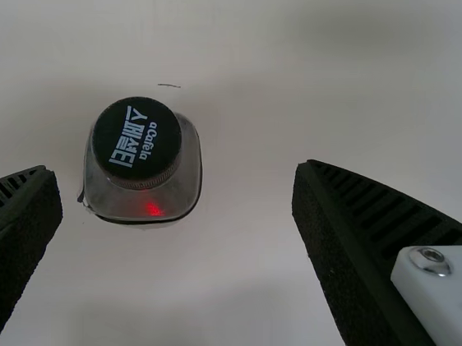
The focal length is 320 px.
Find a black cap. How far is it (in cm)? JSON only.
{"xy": [136, 140], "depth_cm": 13.7}
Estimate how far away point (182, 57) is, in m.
0.334
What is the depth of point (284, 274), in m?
0.289
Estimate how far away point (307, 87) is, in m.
0.342
